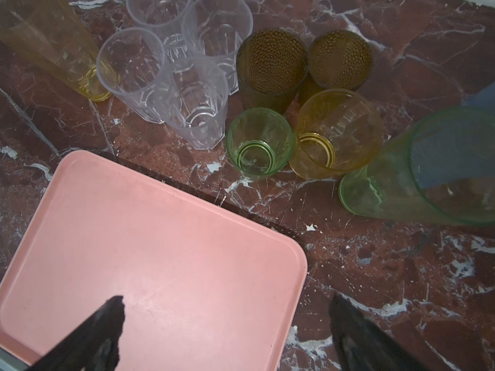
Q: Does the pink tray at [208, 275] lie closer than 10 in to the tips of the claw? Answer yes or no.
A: Yes.
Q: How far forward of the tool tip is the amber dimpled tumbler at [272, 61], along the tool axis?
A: 9.5 in.
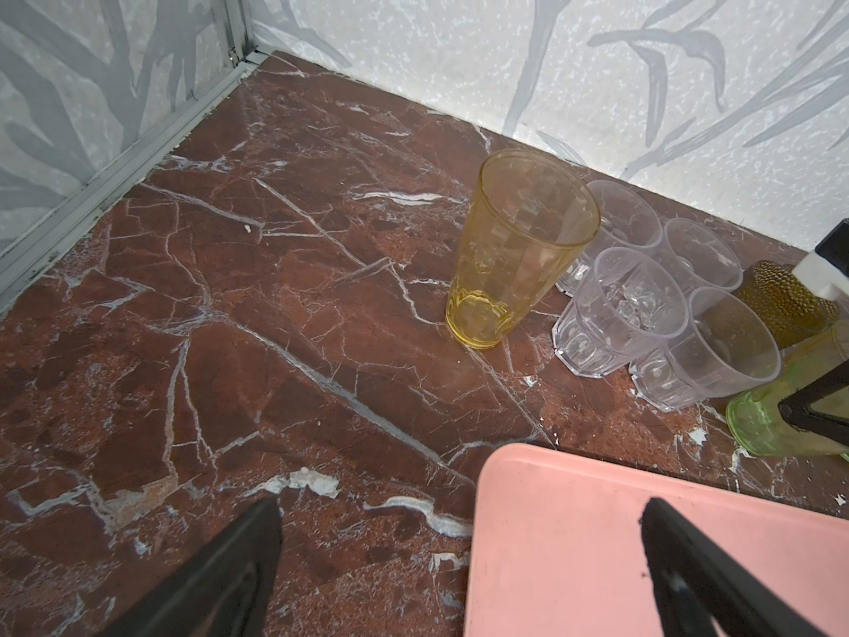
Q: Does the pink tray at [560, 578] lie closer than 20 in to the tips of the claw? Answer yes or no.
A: Yes.
